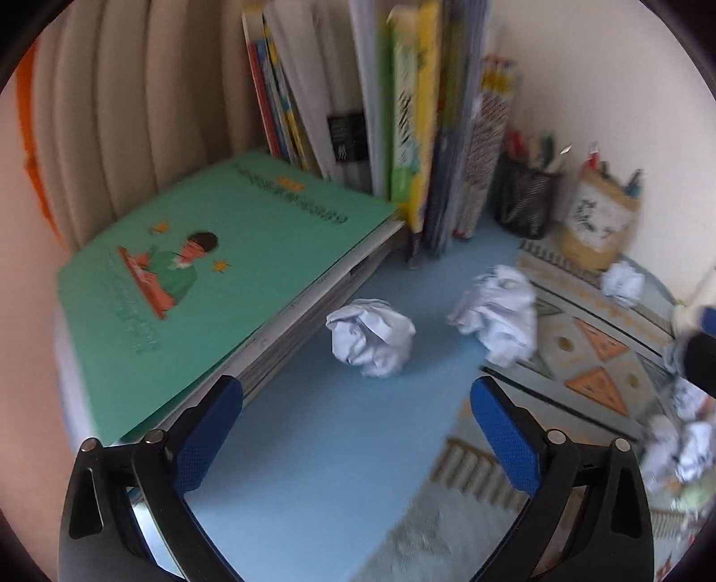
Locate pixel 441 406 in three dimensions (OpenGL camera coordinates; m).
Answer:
(0.053, -0.066, -0.153)

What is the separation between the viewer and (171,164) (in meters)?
0.233

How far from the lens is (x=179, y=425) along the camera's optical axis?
0.214 feet

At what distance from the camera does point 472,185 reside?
0.817 ft

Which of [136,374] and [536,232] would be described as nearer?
[136,374]

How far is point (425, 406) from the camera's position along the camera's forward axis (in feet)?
0.504

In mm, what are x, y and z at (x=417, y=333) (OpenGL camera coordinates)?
(45, -25, -194)

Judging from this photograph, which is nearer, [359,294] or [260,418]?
[260,418]

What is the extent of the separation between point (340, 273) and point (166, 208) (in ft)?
0.515

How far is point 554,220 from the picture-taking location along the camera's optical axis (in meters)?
0.316

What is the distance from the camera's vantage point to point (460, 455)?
12.9cm

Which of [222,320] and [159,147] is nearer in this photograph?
[222,320]

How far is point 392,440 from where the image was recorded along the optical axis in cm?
13.9

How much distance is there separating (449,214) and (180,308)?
0.224 meters

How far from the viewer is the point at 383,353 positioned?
15.1 centimetres

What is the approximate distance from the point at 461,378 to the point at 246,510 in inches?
6.07

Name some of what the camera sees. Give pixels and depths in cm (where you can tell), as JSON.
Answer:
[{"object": "tan pen cup", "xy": [598, 224]}, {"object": "crumpled white paper ball", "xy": [370, 336], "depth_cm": 14.9}, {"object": "black mesh pen cup", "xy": [526, 202]}]

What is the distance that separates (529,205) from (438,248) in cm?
16.2
